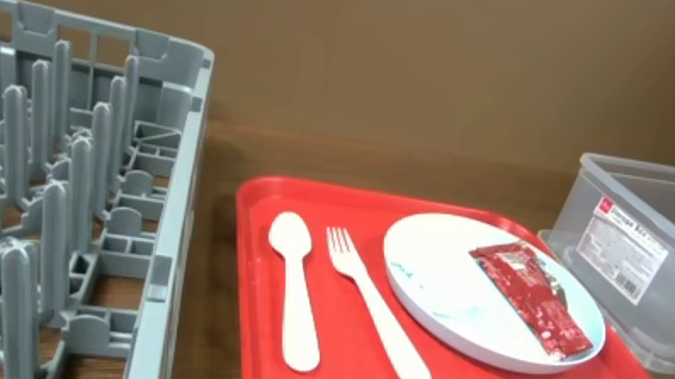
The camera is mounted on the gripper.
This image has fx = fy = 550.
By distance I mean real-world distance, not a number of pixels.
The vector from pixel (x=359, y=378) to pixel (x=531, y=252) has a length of 23.3 cm.
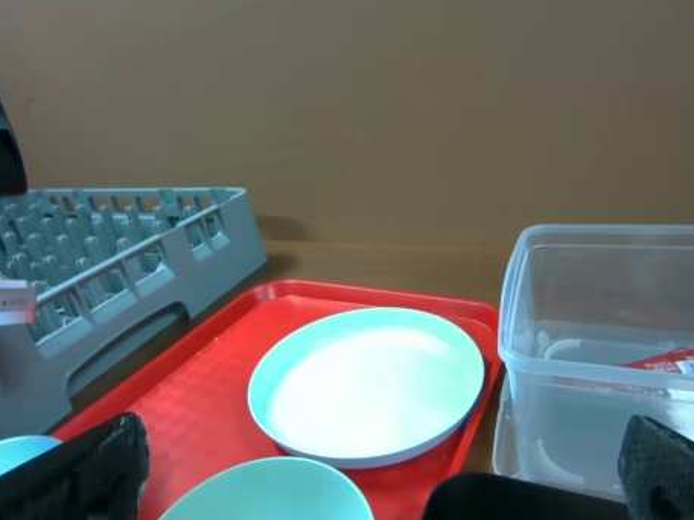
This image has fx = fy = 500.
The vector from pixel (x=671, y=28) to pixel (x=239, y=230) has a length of 49.7 cm.
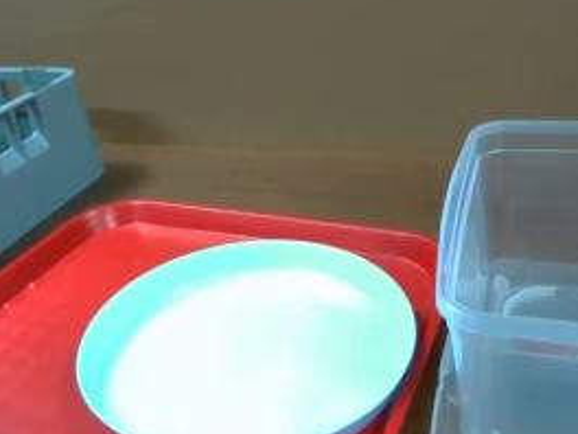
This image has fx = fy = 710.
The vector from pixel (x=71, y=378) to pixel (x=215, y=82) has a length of 33.7 cm.
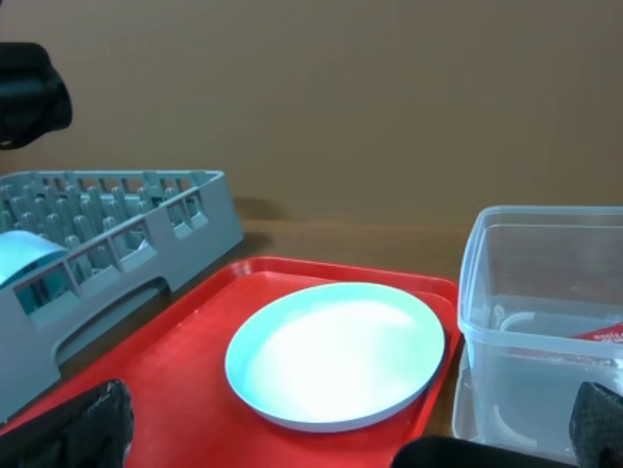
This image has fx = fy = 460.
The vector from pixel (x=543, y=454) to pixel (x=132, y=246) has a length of 43.6 cm.
